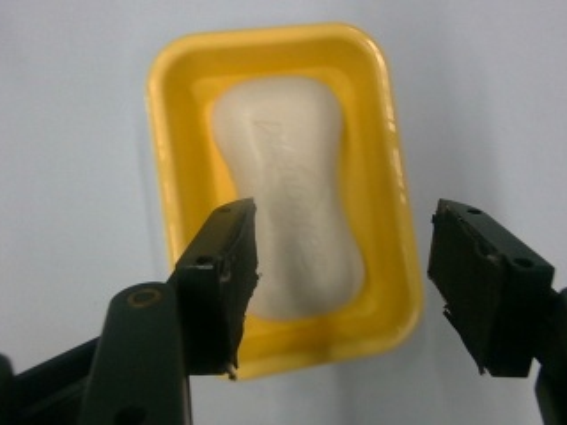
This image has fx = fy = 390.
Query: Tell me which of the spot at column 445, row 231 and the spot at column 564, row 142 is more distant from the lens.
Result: The spot at column 564, row 142
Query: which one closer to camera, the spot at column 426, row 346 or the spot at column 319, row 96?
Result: The spot at column 319, row 96
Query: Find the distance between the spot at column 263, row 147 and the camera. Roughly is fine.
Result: Around 137 mm
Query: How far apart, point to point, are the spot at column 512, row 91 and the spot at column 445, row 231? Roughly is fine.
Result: Around 152 mm
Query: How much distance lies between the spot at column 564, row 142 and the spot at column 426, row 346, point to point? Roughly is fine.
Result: Around 129 mm
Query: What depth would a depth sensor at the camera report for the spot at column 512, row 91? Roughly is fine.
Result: Around 191 mm
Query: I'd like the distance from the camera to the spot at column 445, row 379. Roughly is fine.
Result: Around 183 mm
